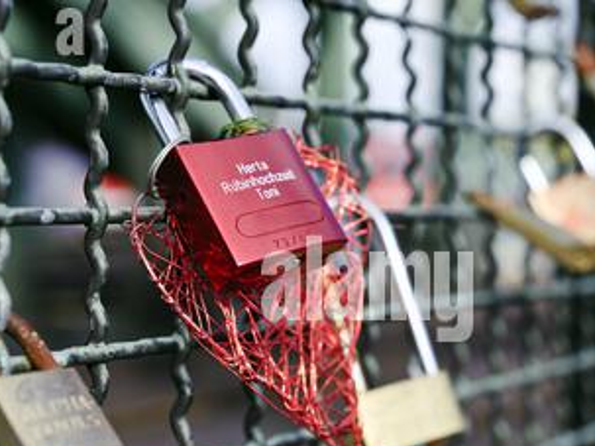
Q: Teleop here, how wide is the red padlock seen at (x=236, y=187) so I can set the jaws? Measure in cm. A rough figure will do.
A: approximately 4 cm
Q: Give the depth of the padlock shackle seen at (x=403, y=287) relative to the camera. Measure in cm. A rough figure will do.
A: approximately 61 cm
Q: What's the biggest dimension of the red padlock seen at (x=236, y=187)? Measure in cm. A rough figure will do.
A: approximately 6 cm
